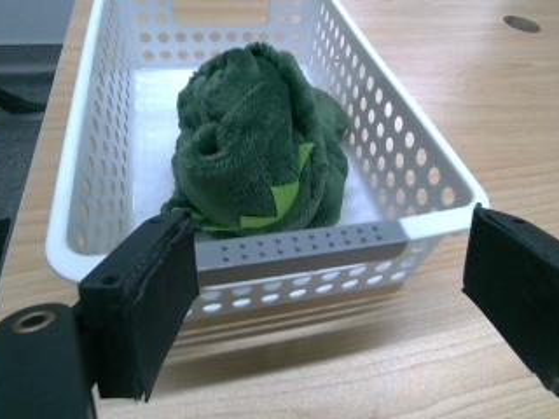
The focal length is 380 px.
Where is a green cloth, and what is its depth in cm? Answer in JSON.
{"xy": [259, 164], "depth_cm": 15.8}
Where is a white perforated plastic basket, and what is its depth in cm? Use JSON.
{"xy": [413, 191], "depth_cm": 20.8}
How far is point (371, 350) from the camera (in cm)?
19.3
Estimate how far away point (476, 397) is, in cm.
18.3
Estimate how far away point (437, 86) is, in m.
0.370
